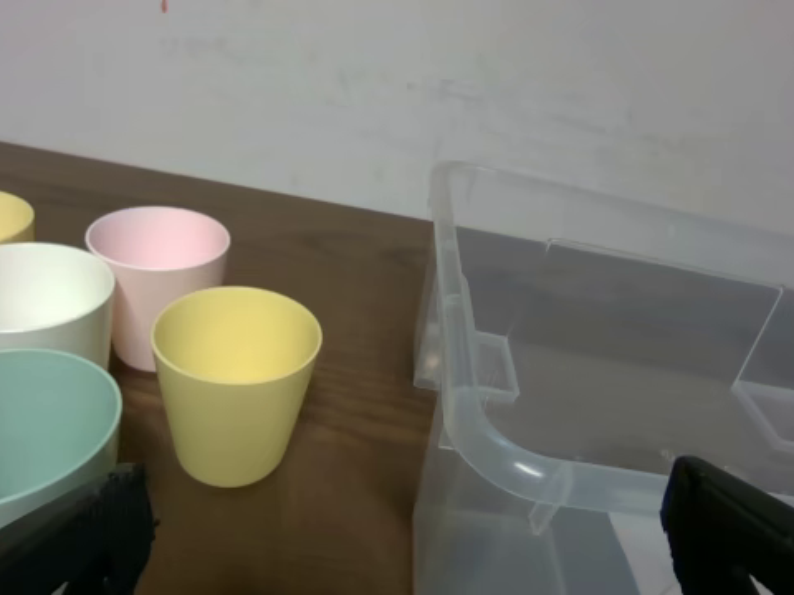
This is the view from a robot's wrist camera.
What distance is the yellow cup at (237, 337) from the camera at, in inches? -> Around 11.5 in.
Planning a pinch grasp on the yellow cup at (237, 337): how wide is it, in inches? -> Around 2.8 in.
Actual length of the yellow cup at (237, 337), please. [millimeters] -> Around 100 mm.
